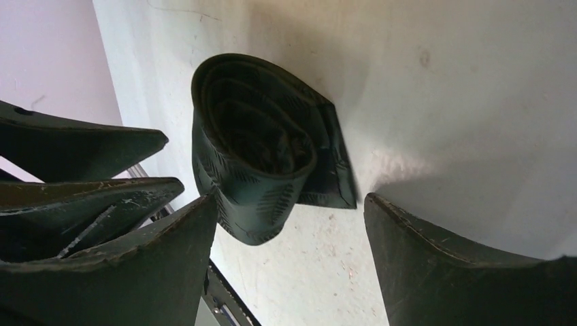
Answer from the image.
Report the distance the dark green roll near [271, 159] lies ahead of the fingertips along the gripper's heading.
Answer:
~2.0 cm
